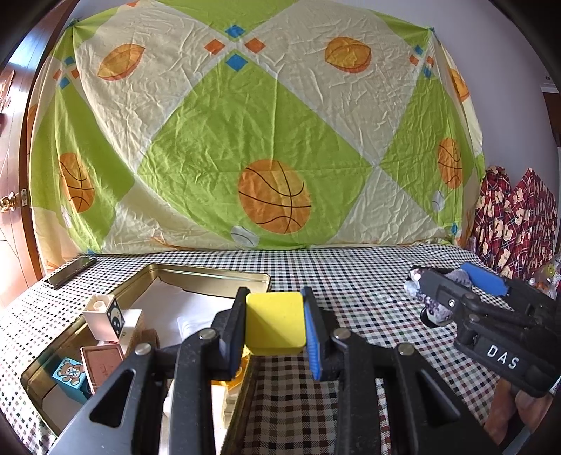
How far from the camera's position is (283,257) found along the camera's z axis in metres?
0.470

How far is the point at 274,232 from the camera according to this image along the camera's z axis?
1.532 ft

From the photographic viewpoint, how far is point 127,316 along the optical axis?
0.643ft

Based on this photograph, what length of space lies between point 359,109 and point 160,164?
0.458m

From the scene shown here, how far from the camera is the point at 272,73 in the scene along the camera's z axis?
354 millimetres

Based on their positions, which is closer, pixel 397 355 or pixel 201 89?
pixel 397 355

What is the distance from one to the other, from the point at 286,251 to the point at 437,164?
504mm

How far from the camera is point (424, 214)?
0.493m

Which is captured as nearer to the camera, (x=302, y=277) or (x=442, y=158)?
(x=302, y=277)

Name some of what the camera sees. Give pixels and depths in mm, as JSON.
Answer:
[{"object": "yellow block", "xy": [274, 323], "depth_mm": 98}, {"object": "gold tin", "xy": [210, 277], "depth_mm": 296}]

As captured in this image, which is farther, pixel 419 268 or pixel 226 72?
pixel 226 72

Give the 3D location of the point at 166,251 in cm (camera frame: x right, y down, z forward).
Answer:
(-26.2, 2.9, 47.4)

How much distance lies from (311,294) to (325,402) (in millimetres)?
123

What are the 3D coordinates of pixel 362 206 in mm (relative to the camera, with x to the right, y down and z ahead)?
(206, -77, 469)

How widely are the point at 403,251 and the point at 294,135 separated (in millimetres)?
388

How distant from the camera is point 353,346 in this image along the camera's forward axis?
0.069 metres

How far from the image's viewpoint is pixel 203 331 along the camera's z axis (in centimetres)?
7.9

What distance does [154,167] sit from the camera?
15.27 inches
